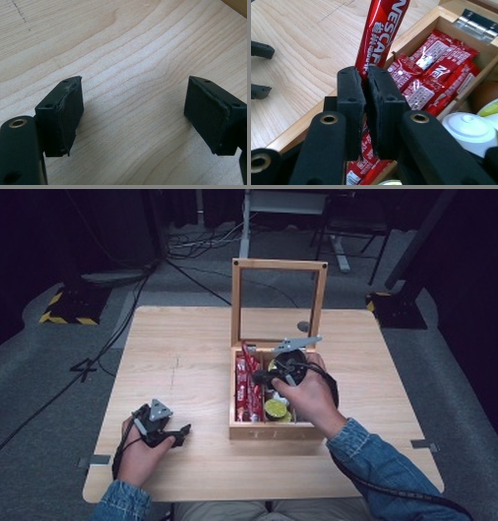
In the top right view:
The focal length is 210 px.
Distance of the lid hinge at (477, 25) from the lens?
0.206 m
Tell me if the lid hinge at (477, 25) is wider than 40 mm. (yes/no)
no
